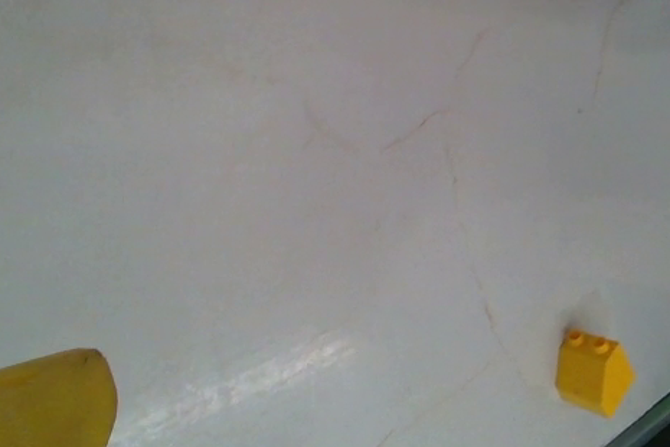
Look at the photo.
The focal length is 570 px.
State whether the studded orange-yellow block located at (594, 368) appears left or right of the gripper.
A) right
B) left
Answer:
A
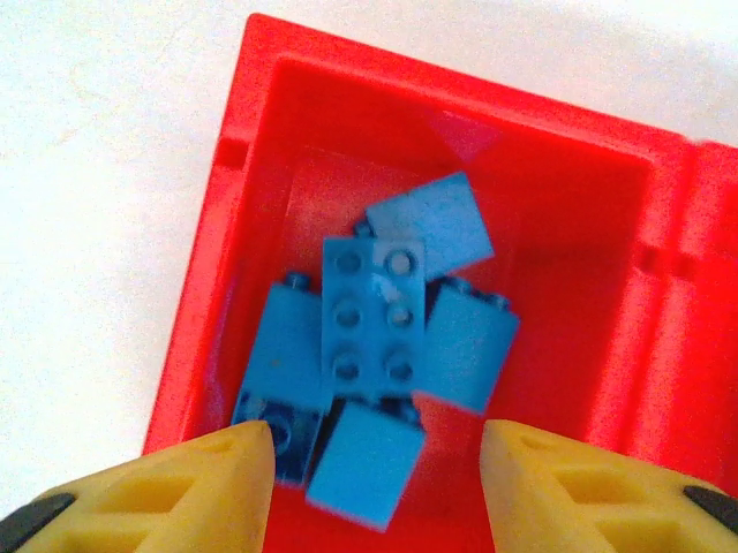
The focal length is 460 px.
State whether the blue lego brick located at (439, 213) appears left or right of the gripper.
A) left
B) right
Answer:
B
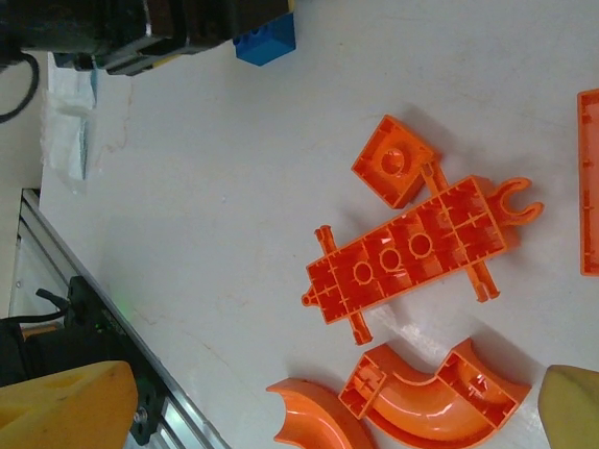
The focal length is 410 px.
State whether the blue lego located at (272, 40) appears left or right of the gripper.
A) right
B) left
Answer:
B
